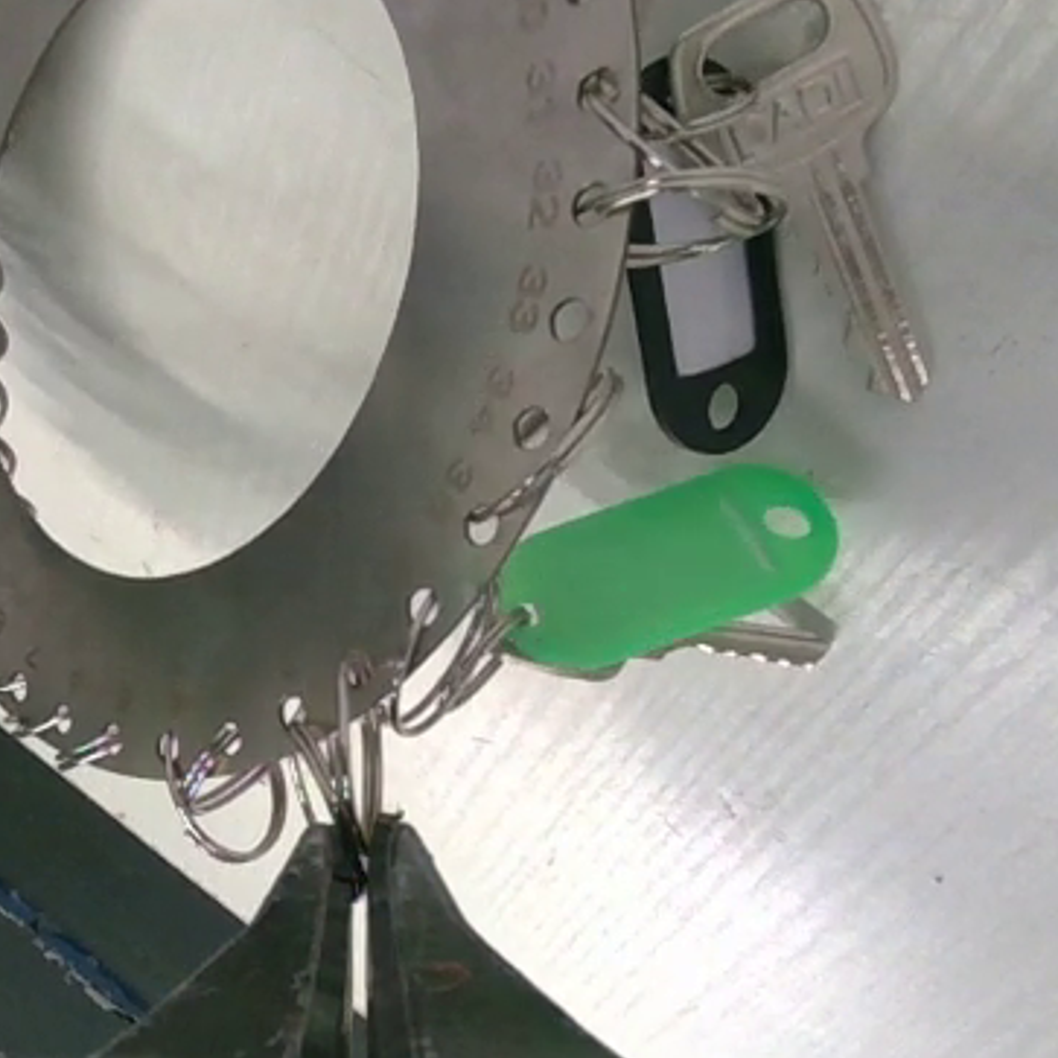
Length of the straight line joining the green tag near (718, 546) and the black tag near (735, 392), in inches?

0.9 inches.

Guess how far the black tag near (735, 392) is from the lens.
Options: 4.7 inches | 6.7 inches

6.7 inches

To grasp the green tag near (718, 546), what opening width is needed, in inches?

0.8 inches.

From end to end, how long is the green tag near (718, 546)?
Options: 2.9 inches | 1.6 inches

1.6 inches

